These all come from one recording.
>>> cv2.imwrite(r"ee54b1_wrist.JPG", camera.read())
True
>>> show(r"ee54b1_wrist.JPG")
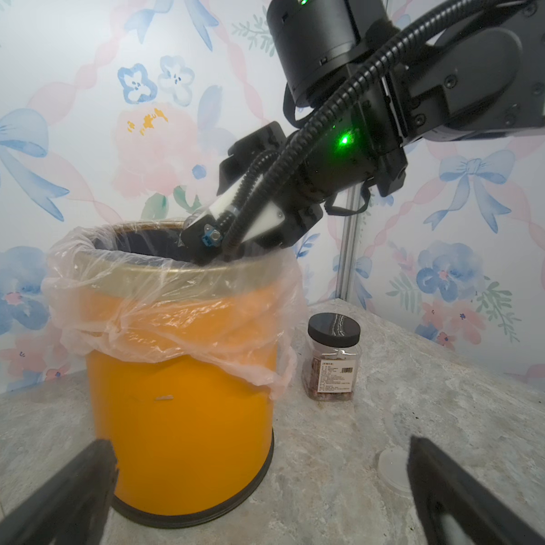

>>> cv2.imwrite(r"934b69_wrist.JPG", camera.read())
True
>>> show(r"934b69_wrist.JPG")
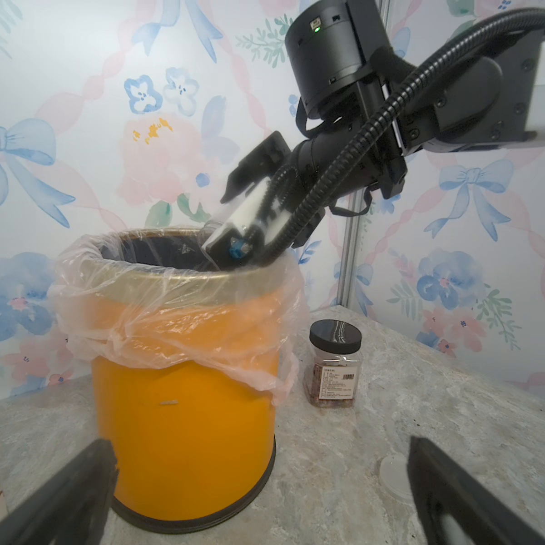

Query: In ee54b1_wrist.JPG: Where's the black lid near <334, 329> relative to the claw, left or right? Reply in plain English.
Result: Right.
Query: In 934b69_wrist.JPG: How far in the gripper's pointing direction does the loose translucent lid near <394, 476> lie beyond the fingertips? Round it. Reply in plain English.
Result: I'd say 18 cm.
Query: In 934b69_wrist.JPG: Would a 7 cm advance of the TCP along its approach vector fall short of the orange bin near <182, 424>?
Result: yes
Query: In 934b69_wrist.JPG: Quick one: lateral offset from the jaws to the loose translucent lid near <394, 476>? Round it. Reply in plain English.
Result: That's 17 cm right.
